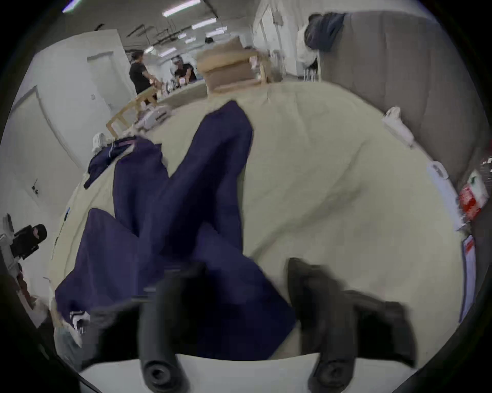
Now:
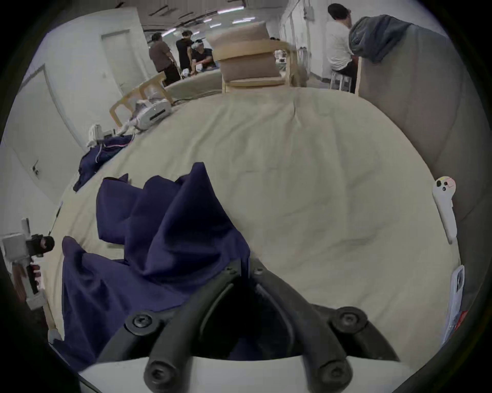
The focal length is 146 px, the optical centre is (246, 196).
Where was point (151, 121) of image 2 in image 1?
[156, 121]
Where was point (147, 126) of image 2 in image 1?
[152, 125]
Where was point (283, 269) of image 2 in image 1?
[268, 158]
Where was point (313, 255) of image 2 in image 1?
[286, 150]
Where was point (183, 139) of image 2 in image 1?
[187, 124]
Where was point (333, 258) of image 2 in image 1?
[300, 150]
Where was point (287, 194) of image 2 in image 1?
[264, 130]
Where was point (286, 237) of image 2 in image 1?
[266, 146]
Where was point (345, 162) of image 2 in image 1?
[303, 114]
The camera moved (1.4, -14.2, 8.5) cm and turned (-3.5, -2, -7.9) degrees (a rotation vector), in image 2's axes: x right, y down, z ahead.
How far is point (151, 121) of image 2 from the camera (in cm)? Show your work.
Match in image 1: (156, 121)
Lens distortion: too large to triangulate
Estimated depth ≈ 44.8 cm
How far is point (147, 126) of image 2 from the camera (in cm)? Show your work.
Match in image 1: (152, 125)
Lens distortion: too large to triangulate
Estimated depth ≈ 44.8 cm
